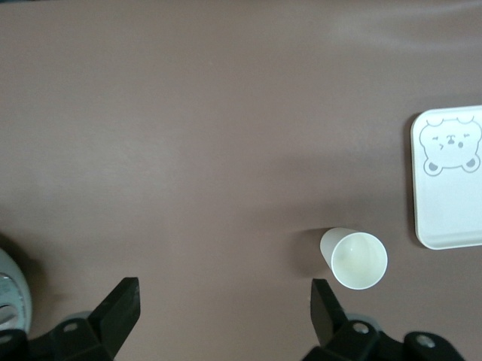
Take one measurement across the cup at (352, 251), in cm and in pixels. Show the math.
Actual size ~ 8.7 cm
Opposite edges: (340, 228), (372, 285)
Size in the image = sqrt((372 - 340)**2 + (285 - 228)**2) = 65 px
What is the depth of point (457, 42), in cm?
45.4
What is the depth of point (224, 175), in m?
0.45
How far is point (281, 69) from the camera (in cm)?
44.6
